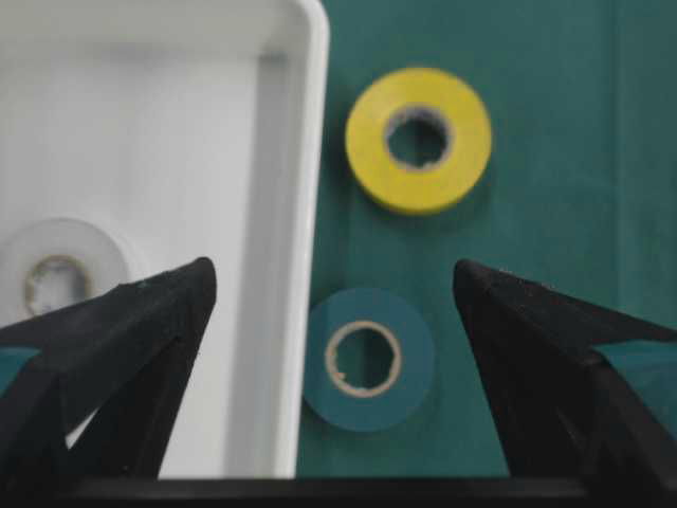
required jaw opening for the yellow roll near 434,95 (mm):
76
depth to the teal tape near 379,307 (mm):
342
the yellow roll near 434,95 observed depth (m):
0.358
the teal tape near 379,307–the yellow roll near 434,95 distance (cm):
11.6
